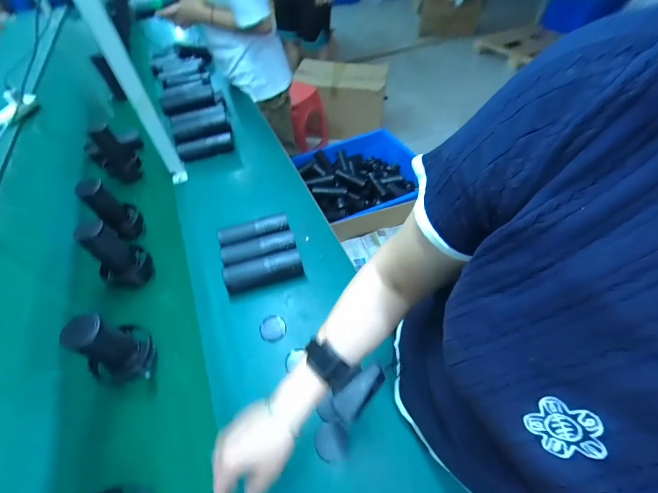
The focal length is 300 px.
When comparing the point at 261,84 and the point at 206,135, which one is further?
the point at 261,84

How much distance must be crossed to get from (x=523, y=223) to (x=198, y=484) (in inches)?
25.72

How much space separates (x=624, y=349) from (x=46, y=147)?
1.86 m

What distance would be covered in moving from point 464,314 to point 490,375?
0.139 feet

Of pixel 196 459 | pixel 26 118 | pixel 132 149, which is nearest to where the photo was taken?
pixel 196 459

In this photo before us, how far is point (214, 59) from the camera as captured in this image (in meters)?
1.29

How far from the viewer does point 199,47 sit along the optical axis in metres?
1.24

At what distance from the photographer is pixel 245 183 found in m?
0.91

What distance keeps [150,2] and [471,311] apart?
136.1 centimetres

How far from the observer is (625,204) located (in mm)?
150

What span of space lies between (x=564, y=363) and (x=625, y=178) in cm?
10.5

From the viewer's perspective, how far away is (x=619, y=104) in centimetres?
14.2

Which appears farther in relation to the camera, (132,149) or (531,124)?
(132,149)

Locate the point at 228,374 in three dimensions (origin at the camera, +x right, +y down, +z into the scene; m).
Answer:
(-0.205, 0.260, 0.616)

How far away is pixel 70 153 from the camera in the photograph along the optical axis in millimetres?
1354

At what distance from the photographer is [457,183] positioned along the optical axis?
224 mm

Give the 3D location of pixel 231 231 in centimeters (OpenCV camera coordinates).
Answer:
(-22.3, -3.5, 69.2)

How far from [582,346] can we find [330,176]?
1.37 m

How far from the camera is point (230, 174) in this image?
37.02 inches

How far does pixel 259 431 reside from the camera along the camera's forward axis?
1.146 feet

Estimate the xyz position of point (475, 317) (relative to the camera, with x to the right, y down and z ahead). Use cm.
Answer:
(10.4, 5.0, 21.3)

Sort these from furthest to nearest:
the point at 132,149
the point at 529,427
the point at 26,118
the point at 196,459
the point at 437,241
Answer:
1. the point at 26,118
2. the point at 132,149
3. the point at 196,459
4. the point at 437,241
5. the point at 529,427

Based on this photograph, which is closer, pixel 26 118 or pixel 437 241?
pixel 437 241
